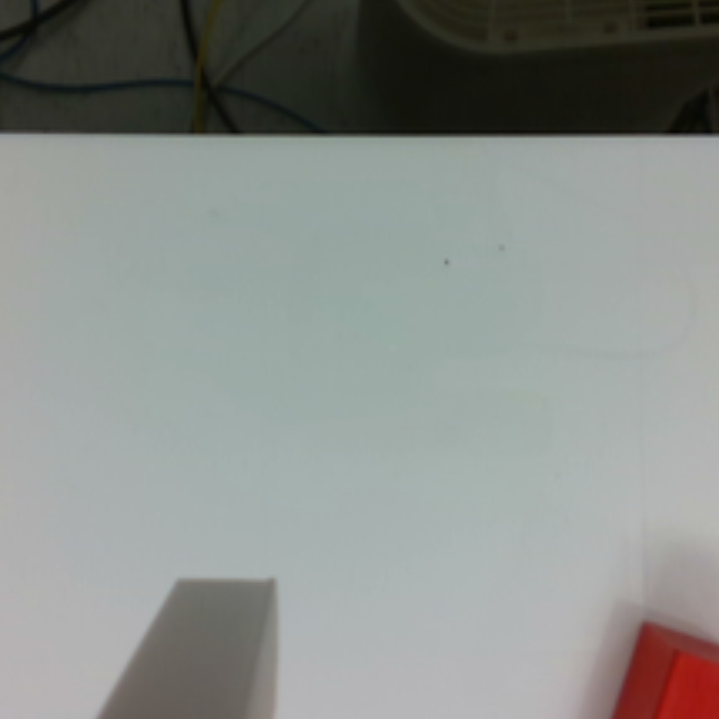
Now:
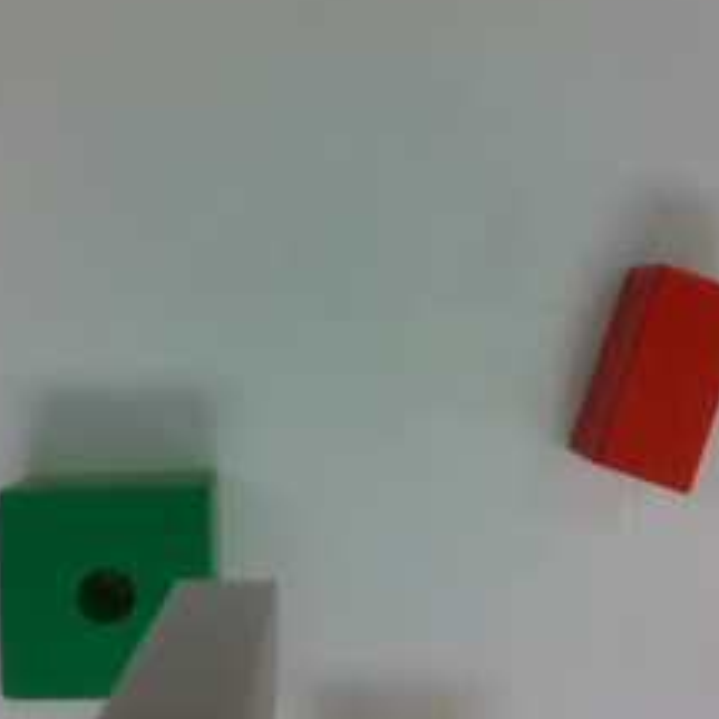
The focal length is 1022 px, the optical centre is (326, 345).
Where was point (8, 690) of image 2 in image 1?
out of view
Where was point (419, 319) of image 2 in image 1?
[429, 672]
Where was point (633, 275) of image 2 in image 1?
[647, 634]
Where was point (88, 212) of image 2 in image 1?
[93, 566]
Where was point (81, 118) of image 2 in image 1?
[88, 473]
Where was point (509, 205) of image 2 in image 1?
[519, 557]
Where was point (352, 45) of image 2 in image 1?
[359, 399]
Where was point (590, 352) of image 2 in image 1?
[603, 707]
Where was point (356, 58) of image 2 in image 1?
[363, 412]
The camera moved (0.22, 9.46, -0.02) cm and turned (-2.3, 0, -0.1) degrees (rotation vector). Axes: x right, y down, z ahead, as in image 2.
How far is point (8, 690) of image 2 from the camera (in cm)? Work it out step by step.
Match in image 1: out of view, so can't triangulate
Depth by eye ~ 29.1 cm
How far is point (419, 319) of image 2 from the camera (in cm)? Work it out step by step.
Match in image 1: (429, 672)
Lens distortion: small
Without the rotation = (429, 672) rotated by (2.3, 0, 0.1) degrees = (427, 628)
Shift in y = 628 - 319 = 309 px
Pixels from centre = 628 - 345 = 283 px
Depth = (focal length * move down - pixels from centre * move ahead) / shift = (1022 * 9.46 - 283 * (-0.02)) / 309 = (9668.12 - (-5.66)) / 309 = 9673.78 / 309 = 31.3 cm
